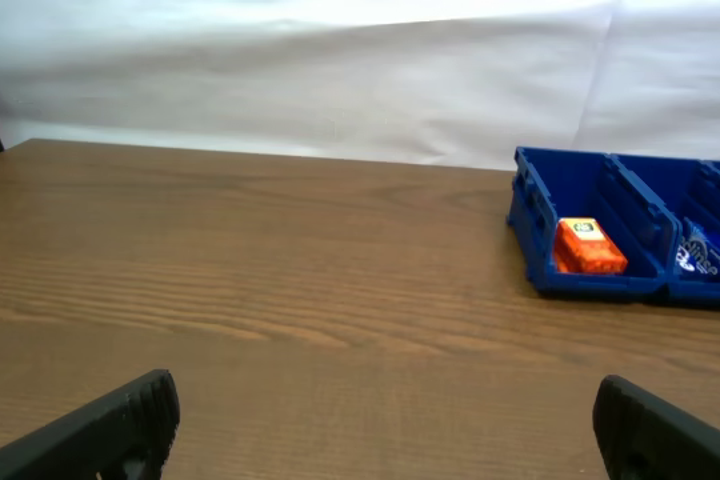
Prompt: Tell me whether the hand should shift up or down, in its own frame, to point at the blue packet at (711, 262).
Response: down

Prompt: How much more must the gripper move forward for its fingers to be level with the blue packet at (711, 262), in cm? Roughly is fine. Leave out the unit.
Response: 28

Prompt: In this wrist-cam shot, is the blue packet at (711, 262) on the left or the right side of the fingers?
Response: right

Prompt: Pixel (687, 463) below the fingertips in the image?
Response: yes

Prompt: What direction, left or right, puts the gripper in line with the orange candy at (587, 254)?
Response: right

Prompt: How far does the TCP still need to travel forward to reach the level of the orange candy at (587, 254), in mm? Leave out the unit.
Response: 262

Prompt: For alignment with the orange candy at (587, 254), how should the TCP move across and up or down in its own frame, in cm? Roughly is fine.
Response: right: 16, down: 10

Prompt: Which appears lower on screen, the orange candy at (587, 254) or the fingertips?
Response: the fingertips

